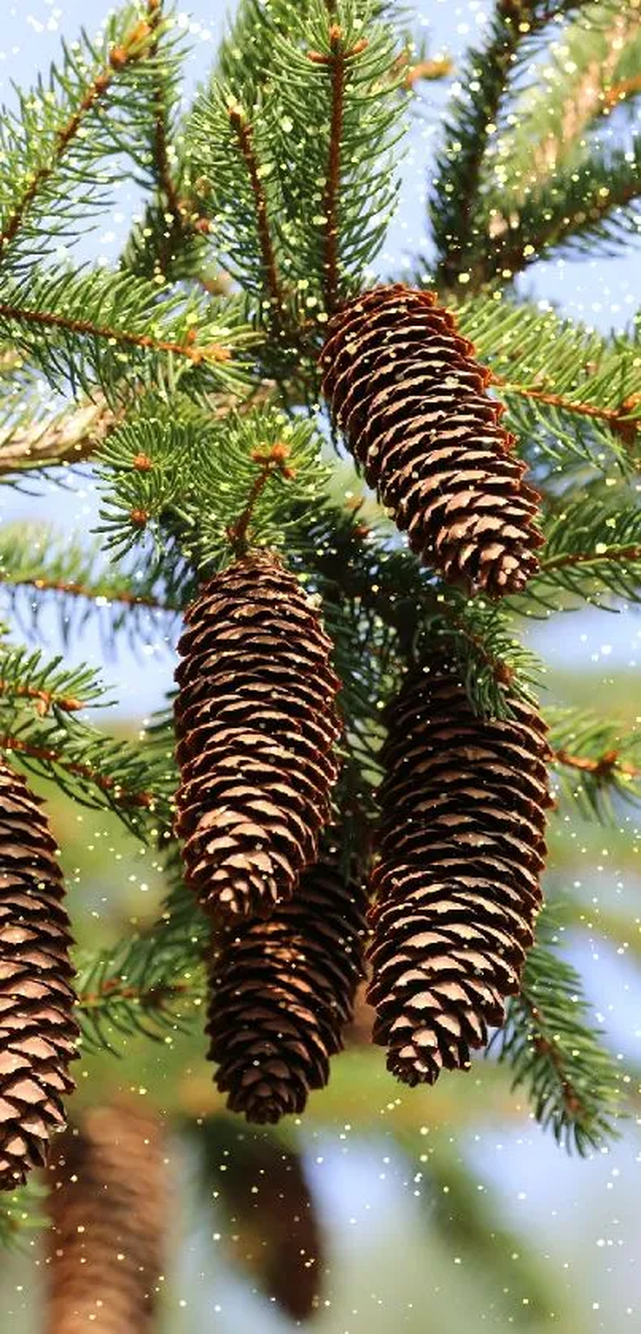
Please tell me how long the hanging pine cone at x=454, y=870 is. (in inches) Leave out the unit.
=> 4.5
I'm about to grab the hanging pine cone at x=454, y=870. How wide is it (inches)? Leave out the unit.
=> 1.7
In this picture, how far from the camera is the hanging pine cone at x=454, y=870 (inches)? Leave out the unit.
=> 25.5
